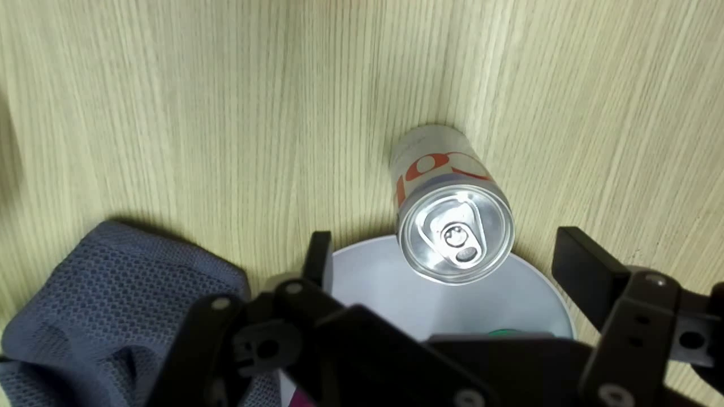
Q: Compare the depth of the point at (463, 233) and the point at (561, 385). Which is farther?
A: the point at (463, 233)
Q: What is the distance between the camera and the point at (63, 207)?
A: about 320 millimeters
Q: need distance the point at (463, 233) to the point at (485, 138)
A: about 118 millimeters
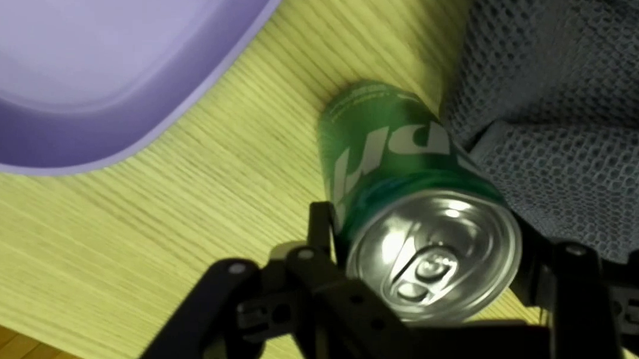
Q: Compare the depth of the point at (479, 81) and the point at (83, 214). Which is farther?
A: the point at (83, 214)
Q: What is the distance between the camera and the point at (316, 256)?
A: about 123 millimeters
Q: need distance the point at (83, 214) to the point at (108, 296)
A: about 57 millimeters
